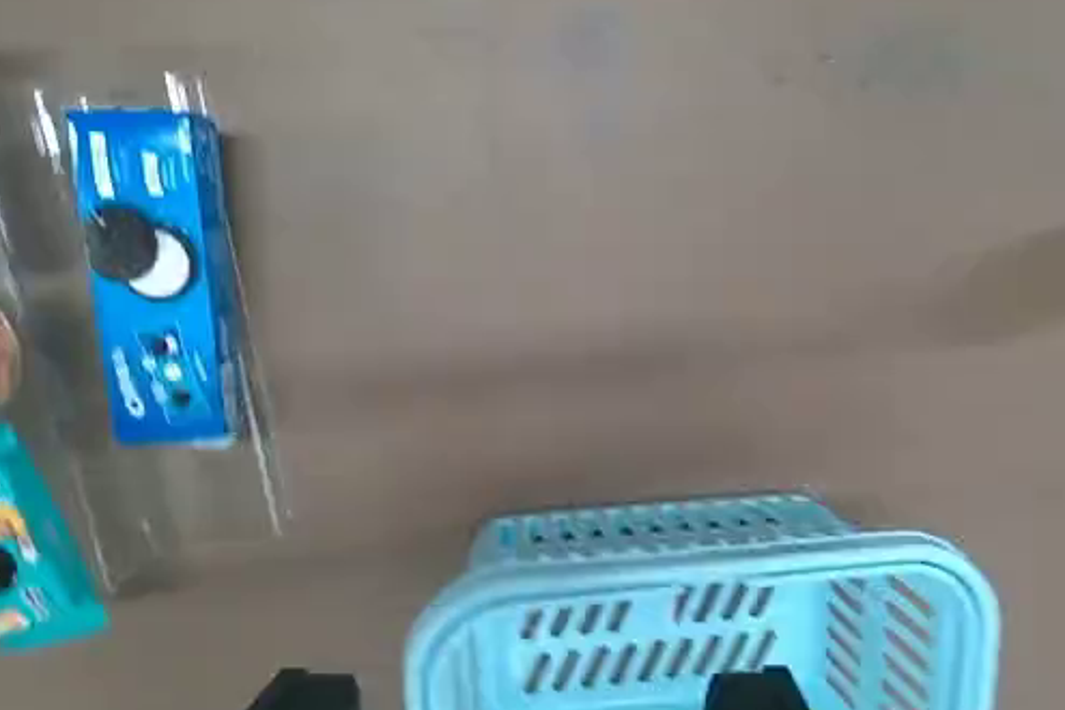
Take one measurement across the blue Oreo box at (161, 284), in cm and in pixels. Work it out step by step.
True span ≈ 17.5 cm
Edge pixels: (141, 111), (181, 442)
Apparent span = √((181 - 141)² + (442 - 111)²) = 333 px
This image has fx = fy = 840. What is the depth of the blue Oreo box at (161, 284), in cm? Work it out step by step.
Depth = focal length · true span / apparent span = 840 · 17.5 / 333 = 44.1 cm
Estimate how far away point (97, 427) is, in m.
0.535
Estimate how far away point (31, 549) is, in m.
0.427
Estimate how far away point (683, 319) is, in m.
0.570
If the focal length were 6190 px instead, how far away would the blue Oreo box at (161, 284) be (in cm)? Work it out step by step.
Depth = focal length · true span / apparent span = 6190 · 17.5 / 333 = 325.3 cm
